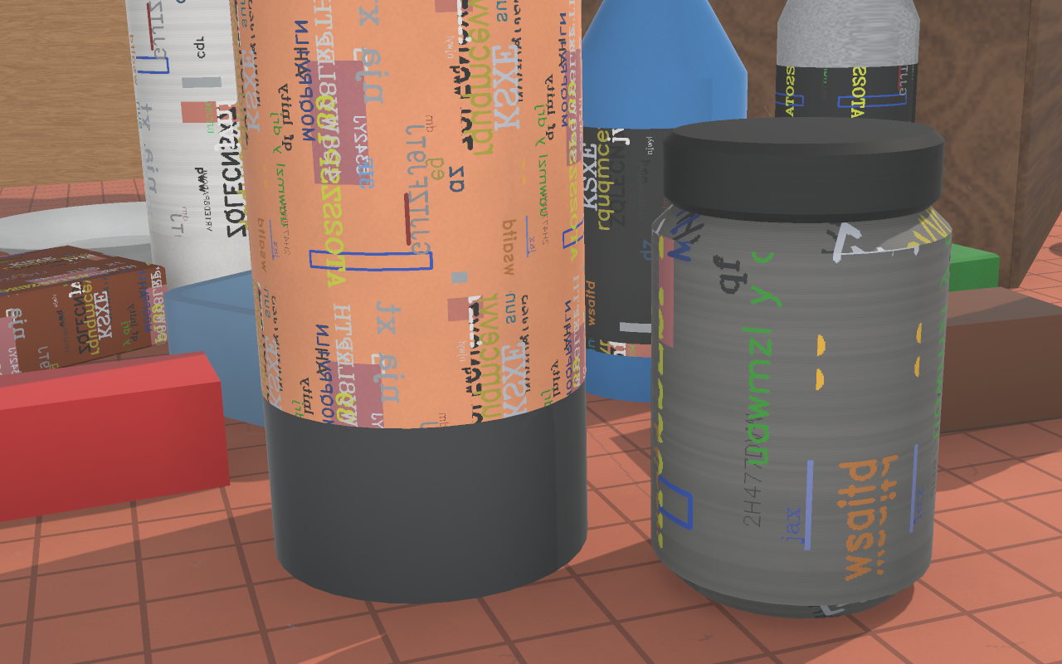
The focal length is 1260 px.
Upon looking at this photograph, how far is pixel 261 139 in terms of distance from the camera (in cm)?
25.9

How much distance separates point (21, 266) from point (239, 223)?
0.09 metres

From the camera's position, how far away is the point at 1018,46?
51.6 centimetres

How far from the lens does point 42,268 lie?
0.48 meters

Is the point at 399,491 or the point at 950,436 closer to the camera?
the point at 399,491

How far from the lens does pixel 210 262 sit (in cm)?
48.4

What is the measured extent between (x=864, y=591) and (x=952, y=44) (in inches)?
13.41

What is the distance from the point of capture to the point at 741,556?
0.26m

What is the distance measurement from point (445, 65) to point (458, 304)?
1.88 inches

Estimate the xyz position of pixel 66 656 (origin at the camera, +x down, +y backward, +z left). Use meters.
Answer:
(0.065, -0.254, 0.094)

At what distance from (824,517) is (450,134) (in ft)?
0.35

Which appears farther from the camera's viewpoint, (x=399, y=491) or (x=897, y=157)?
(x=399, y=491)

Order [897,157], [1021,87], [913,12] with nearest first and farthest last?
[897,157] → [913,12] → [1021,87]

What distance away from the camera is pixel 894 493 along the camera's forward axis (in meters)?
0.25

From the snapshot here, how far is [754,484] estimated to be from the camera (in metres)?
0.25

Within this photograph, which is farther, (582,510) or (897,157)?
(582,510)

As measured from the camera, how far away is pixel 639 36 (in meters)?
0.38

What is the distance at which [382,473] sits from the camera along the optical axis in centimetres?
26.5

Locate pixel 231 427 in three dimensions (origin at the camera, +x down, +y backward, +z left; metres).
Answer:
(0.029, -0.389, 0.092)

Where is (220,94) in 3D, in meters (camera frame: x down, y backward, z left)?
(-0.088, -0.467, 0.115)

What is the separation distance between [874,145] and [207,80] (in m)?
0.30

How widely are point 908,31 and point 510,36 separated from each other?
0.896 ft

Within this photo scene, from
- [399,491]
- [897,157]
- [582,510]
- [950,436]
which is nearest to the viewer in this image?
[897,157]
